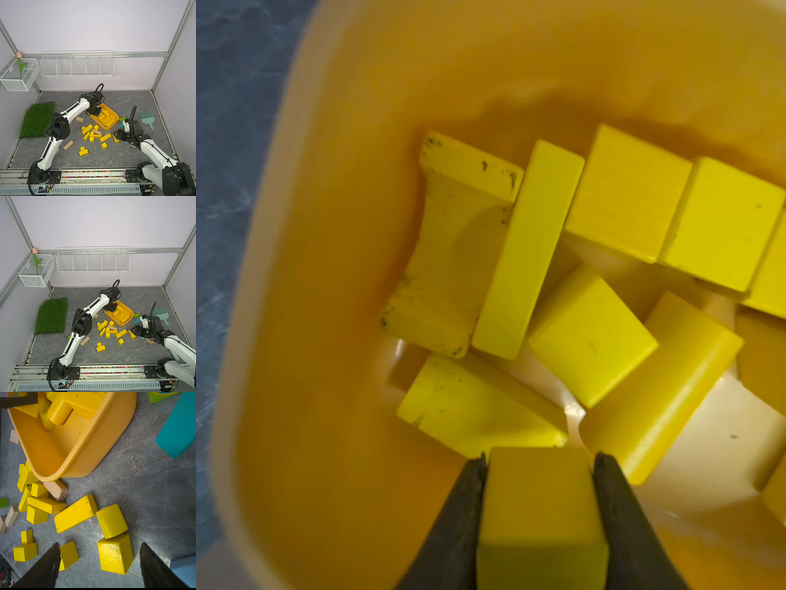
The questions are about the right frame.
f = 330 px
Question: How far is the yellow block near (539, 512) located from the tub near (300, 266) (centimeters)?
Answer: They're about 7.2 centimeters apart.

Question: I'd like the distance from the camera to the yellow block near (539, 512). Answer in centimeters.
Answer: About 7.1 centimeters.

Question: Find out if the point at (489, 300) is farther than 20 centimeters from the camera
Reply YES or NO.
Answer: NO

Question: Which is the more distant of the point at (445, 247) and the point at (543, 199)?
Answer: Probably the point at (445, 247).

Question: What distance separates the point at (445, 247) from the point at (453, 378) (centimeters)?
Answer: Straight line: 4.5 centimeters.

Question: Please estimate how far the point at (543, 199) lies from the point at (222, 30). Answer in centimeters.
Answer: About 12.6 centimeters apart.

Question: Next, the distance between the point at (489, 300) and the point at (294, 266). Answer in centimeters.
Answer: Roughly 4.9 centimeters in a straight line.

Question: For this image, determine the depth of the tub near (300, 266). Answer in centimeters.
Answer: Its depth is about 7.8 centimeters.

